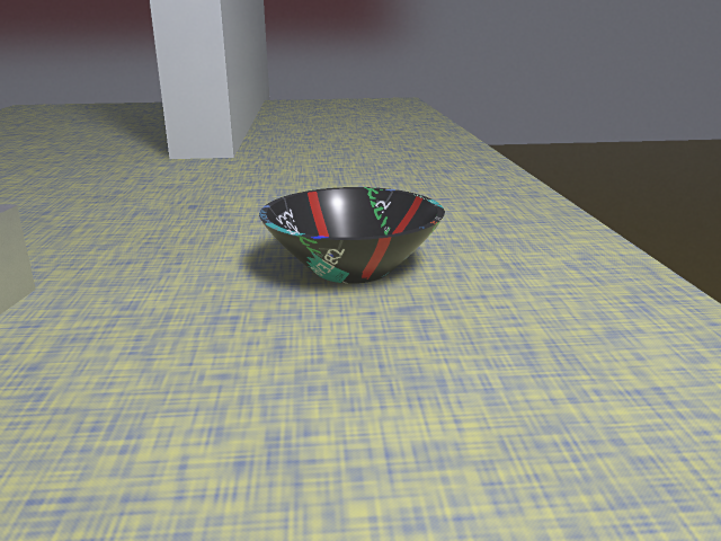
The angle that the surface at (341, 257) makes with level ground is 51 degrees.
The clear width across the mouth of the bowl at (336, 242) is 117 mm.
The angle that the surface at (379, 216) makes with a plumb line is 40 degrees.
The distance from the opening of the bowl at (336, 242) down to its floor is 40 mm.
